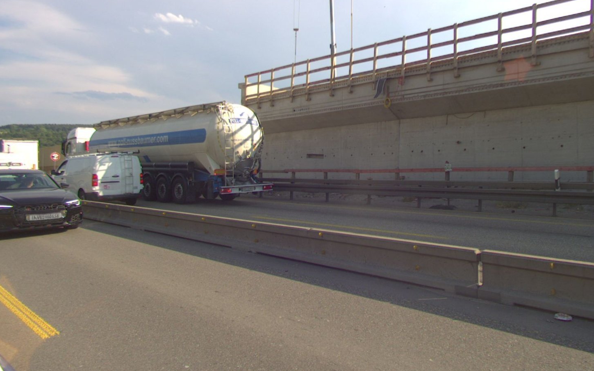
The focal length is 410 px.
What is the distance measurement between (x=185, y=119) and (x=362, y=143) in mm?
8217

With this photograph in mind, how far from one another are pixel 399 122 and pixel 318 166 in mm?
5270

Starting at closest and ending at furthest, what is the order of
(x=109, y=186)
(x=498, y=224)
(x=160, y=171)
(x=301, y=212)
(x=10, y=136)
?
(x=498, y=224) < (x=301, y=212) < (x=109, y=186) < (x=160, y=171) < (x=10, y=136)

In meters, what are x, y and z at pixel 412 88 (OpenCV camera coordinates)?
(4.71, -3.85, 16.21)

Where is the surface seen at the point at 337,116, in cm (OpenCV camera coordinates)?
(196, -324, 1939)

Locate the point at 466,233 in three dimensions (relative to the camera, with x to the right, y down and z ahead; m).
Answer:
(3.51, 0.96, 8.32)

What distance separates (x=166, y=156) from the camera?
1693cm

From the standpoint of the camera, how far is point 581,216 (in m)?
10.5

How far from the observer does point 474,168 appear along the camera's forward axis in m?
14.2

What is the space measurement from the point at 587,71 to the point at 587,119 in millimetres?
1754

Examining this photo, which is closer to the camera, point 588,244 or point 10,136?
point 588,244

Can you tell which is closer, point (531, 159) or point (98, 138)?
point (531, 159)

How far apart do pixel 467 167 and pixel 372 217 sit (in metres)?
6.71

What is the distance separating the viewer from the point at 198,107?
604 inches

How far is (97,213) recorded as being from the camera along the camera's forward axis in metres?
11.6

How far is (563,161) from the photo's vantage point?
1354 centimetres

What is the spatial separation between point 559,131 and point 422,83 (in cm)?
516

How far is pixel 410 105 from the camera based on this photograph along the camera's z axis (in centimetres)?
1646

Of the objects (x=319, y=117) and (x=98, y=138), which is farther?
(x=98, y=138)

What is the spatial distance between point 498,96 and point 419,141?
3.86m

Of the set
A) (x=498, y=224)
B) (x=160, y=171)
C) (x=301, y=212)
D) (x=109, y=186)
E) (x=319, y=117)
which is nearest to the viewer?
(x=498, y=224)

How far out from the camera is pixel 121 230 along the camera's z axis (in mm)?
10052

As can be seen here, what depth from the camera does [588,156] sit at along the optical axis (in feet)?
42.7
